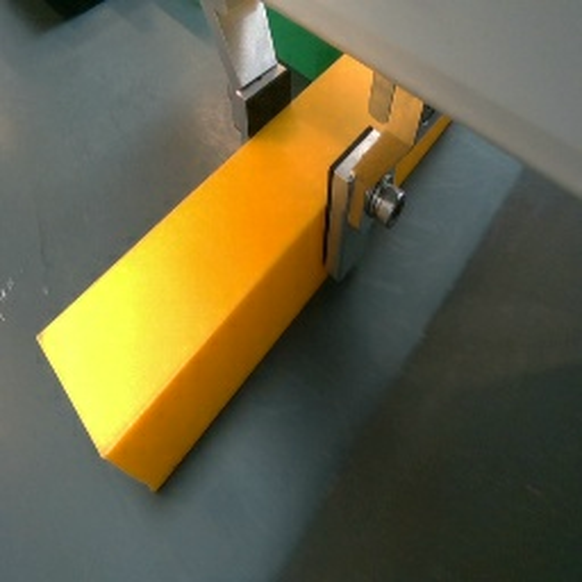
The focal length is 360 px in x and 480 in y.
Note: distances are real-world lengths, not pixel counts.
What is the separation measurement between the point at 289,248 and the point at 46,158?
0.155 m

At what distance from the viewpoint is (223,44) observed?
0.121 meters

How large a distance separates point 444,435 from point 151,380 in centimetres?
7.9

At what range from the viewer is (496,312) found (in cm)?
11.2

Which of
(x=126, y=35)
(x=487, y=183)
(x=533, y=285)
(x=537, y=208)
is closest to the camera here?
(x=533, y=285)

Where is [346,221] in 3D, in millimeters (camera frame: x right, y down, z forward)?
(19, -16, 109)

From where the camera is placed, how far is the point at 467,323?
0.386 feet

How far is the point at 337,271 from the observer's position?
124mm

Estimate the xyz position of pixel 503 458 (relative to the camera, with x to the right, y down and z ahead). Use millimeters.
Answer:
(51, 29, 81)

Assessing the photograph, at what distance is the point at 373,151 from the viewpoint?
0.104m

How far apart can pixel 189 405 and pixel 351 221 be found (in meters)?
0.063

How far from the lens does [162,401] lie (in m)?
0.092

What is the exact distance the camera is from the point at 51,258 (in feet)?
0.518

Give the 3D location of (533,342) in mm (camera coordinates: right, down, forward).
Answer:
(68, 11, 96)

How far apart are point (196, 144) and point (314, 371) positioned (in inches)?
4.41

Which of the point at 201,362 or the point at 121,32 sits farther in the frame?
the point at 121,32

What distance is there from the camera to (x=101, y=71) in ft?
0.705

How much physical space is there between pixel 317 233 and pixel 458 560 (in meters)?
0.075

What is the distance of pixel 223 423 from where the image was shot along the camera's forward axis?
0.415ft

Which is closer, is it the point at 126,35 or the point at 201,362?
the point at 201,362

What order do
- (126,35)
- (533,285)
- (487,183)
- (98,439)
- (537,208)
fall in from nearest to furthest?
(98,439) < (533,285) < (537,208) < (487,183) < (126,35)

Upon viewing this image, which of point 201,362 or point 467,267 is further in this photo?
point 467,267

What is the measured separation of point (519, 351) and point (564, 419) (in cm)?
2.1
